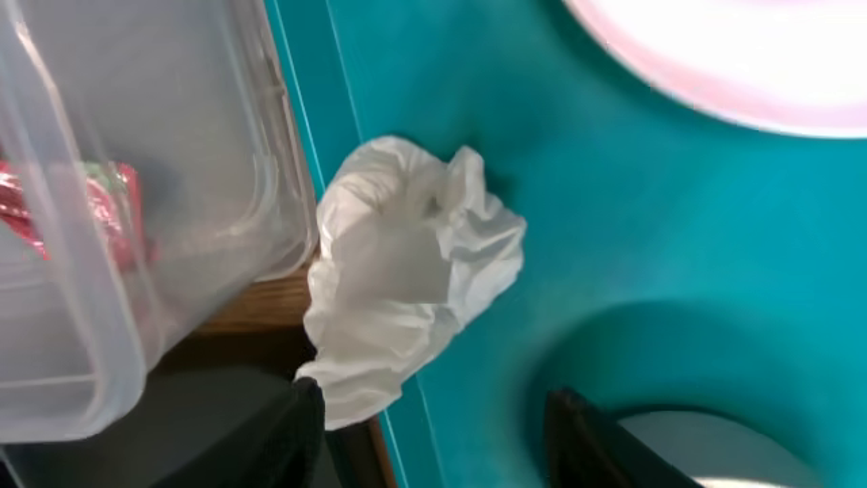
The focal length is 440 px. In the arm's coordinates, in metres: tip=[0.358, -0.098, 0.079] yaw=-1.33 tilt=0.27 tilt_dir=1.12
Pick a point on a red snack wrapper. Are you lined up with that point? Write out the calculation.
Red snack wrapper: at (100, 182)
Where the gripper would land: (464, 307)
Error right in the picture ≈ -0.144 m
Error up in the picture ≈ 0.033 m
Picture right, in the arm's axes = (cos(yaw), sin(yaw)) = (cos(-1.33), sin(-1.33)) = (0.238, -0.971)
Picture up, in the arm's axes = (-sin(yaw), cos(yaw)) = (0.971, 0.238)
Move = error right * picture right + error up * picture up = -0.144 * (0.238, -0.971) + 0.033 * (0.971, 0.238) = (-0.002, 0.148) m
Target = tip + move = (0.358, -0.098) + (-0.002, 0.148) = (0.356, 0.050) m
Length of the move = sqrt((-0.002)^2 + 0.148^2) = 0.148 m
Lined up (within 0.02 m)? 0.148 >= 0.02, so no
